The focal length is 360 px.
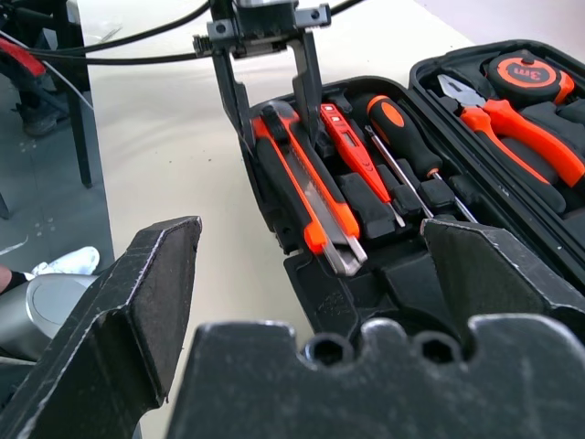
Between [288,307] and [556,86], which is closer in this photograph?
[288,307]

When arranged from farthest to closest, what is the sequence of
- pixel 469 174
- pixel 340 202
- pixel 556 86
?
pixel 556 86 → pixel 469 174 → pixel 340 202

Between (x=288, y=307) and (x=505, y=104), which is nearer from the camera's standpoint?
(x=288, y=307)

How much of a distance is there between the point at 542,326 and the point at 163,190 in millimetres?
257

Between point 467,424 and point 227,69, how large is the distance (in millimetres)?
222

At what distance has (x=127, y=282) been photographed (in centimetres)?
6.2

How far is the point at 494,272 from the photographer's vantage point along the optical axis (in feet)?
0.23

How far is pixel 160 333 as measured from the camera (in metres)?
0.07

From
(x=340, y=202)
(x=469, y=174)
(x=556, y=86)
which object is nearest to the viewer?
(x=340, y=202)

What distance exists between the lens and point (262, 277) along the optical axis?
22.4cm

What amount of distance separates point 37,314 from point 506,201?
15.43 inches

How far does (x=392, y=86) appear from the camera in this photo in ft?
0.96

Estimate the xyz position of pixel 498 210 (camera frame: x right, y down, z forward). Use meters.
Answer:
(0.127, -0.003, 0.220)

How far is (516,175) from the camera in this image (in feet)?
0.76

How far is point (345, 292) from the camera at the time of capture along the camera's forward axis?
0.626 ft

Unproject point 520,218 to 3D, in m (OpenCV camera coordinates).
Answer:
(0.134, 0.001, 0.210)

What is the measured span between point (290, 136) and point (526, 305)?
197 mm

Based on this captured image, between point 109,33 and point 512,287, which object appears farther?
point 109,33

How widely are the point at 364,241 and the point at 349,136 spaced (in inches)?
3.40

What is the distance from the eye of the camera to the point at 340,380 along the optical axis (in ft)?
0.15

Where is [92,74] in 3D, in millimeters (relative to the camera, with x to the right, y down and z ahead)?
(-201, -145, 368)

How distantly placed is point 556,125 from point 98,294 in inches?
12.13

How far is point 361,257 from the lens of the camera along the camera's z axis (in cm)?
18.4
